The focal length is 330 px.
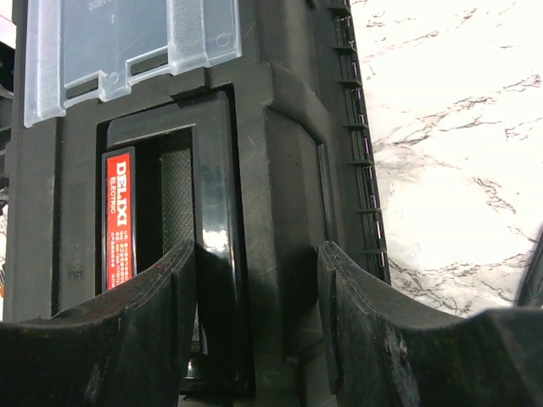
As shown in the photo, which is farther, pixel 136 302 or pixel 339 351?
pixel 339 351

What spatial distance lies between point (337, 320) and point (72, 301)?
0.127 meters

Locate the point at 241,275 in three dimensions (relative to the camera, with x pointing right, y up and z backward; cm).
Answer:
(-1.3, -2.8, -13.1)

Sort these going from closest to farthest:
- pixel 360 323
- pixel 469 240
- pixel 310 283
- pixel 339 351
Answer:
pixel 360 323
pixel 339 351
pixel 310 283
pixel 469 240

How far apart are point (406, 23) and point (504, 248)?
0.227 meters

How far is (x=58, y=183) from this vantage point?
0.555ft

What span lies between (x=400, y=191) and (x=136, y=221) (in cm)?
23.7

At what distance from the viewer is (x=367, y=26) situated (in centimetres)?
33.6

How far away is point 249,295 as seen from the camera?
13.0 centimetres

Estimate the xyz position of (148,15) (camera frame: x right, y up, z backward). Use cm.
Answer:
(-6.2, 9.3, -16.2)

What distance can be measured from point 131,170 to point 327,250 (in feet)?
0.319

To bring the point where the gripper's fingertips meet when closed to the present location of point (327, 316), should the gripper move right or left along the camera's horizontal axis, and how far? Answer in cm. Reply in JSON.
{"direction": "right", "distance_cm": 2.6}

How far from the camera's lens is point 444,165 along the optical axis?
0.293 metres

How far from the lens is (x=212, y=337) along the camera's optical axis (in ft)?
0.433

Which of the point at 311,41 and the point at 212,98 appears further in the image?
the point at 311,41

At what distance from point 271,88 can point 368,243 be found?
0.118 meters

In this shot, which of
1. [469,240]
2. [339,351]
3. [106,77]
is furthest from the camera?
[469,240]

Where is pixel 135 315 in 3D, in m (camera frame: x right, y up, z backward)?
(-0.032, -0.025, -0.075)

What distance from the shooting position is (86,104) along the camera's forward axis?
170 mm

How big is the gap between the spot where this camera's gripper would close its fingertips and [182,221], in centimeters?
3.8

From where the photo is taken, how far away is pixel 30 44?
0.622 ft

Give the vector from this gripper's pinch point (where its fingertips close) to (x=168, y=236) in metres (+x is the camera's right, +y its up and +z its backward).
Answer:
(-0.044, 0.005, -0.008)

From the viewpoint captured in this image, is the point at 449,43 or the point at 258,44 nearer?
the point at 258,44

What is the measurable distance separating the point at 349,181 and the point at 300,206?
0.229 feet

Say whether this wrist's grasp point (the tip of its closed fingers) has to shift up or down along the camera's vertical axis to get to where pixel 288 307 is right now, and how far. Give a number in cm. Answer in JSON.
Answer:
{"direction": "down", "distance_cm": 1.9}

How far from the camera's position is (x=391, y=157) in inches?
12.25

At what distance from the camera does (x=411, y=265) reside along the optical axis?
29.3cm
